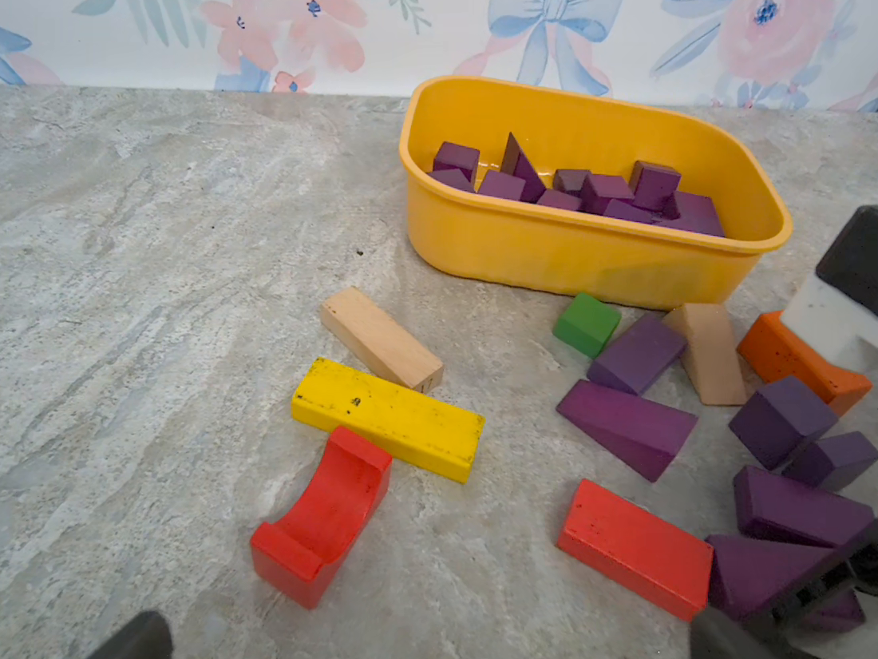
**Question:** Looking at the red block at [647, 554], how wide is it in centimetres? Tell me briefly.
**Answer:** To grasp the red block at [647, 554], the gripper must open about 3.1 cm.

